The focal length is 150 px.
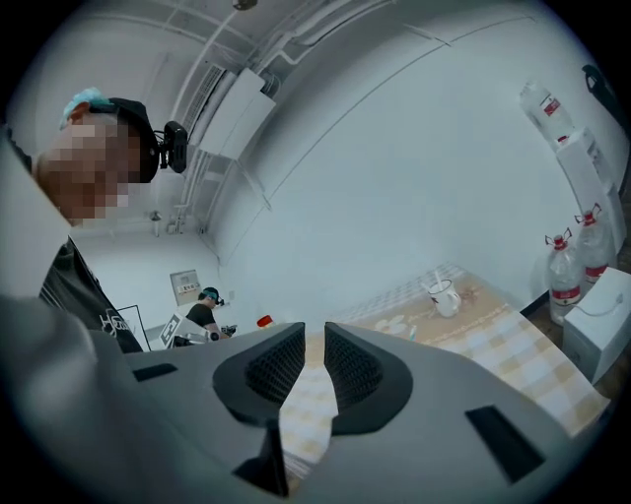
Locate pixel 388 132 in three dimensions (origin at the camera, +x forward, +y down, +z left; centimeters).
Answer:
(76.4, -78.3, -47.6)

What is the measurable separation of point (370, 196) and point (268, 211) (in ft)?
3.03

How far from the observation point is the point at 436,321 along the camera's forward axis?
34.7 centimetres

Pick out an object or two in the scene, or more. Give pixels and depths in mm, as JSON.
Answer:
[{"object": "white mug", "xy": [443, 293], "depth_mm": 324}]

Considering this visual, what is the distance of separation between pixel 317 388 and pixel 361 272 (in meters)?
0.76

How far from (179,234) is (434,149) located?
2.91 meters

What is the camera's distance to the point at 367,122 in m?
0.82

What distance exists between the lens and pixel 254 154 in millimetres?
1360

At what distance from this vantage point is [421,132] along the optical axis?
2.160ft

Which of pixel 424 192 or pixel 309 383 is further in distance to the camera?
pixel 424 192

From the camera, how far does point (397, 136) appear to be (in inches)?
29.22

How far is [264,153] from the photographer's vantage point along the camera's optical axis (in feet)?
4.24

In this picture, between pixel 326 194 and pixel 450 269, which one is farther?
pixel 326 194

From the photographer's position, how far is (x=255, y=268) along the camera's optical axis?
1554 millimetres

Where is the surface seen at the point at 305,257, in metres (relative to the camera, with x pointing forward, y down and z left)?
(1.206, 0.050, 0.092)

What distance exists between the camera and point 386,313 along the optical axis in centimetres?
60.8

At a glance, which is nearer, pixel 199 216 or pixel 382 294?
pixel 382 294

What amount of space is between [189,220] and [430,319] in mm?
2589
